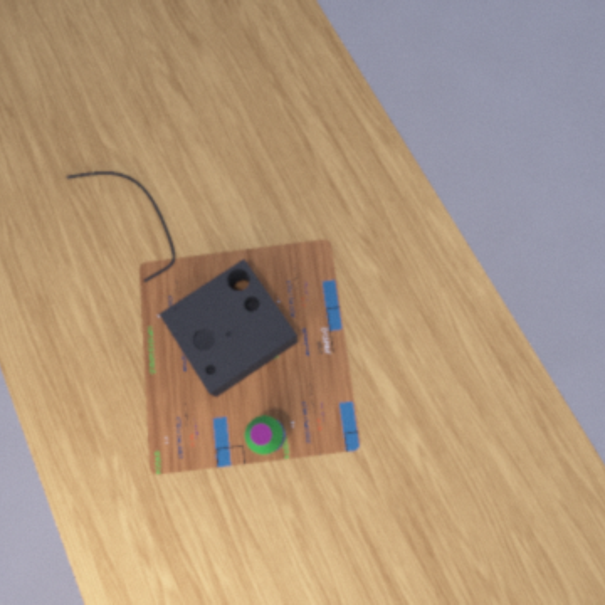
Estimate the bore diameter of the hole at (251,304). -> roughly 2.6 cm
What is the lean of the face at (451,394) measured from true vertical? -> roughly 90°
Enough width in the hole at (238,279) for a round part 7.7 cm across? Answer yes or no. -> no
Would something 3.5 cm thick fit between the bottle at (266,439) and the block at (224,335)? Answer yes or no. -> yes
